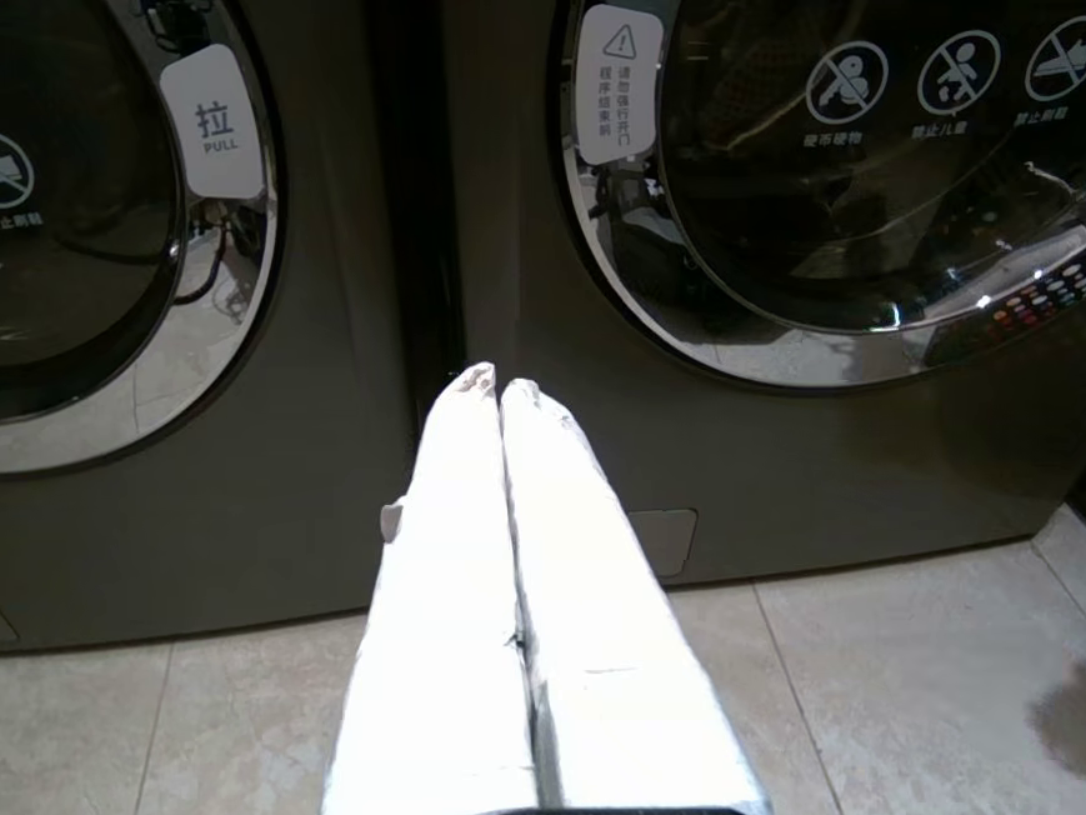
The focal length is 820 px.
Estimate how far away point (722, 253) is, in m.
0.619
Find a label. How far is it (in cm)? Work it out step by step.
Location: (203, 79)
Opposite edges: (194, 54), (234, 197)
Apparent size = √((234 - 194)² + (197 - 54)²) = 148 px
Real size ≈ 9.4 cm
Distance from the camera = focal length × real size / apparent size = 820 × 9.4 / 148 = 52.1 cm
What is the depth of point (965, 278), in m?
0.654
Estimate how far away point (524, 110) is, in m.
0.547
